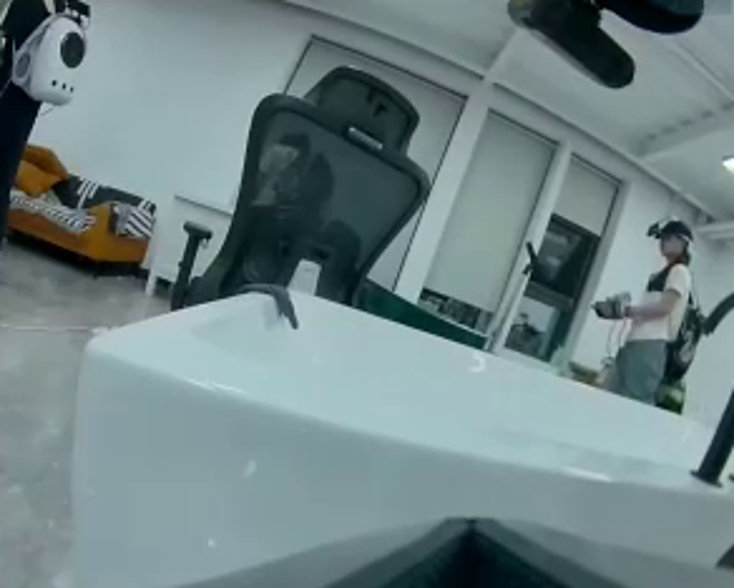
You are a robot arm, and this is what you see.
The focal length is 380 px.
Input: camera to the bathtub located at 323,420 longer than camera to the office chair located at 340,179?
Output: No
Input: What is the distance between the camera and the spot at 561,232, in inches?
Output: 132.3in
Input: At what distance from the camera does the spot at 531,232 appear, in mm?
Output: 3231mm
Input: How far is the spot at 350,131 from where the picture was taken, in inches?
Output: 36.4in
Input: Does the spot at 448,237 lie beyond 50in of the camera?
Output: Yes
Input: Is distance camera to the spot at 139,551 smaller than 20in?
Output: Yes
